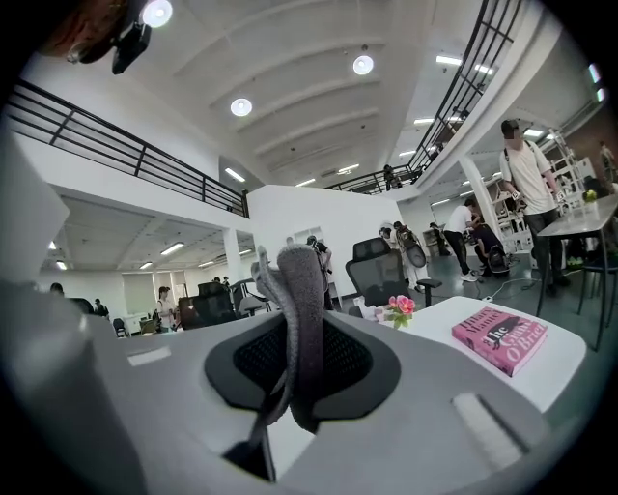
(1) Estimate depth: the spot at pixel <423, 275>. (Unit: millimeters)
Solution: 2434 mm
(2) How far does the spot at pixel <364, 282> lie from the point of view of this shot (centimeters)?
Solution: 120.7 cm
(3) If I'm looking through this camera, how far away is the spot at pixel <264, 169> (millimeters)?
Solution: 6359 mm
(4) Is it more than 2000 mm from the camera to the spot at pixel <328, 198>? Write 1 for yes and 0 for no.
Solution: 1
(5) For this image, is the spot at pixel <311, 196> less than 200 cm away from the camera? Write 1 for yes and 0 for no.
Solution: 0
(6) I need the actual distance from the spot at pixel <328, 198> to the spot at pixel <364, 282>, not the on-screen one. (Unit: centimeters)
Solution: 285.4 cm
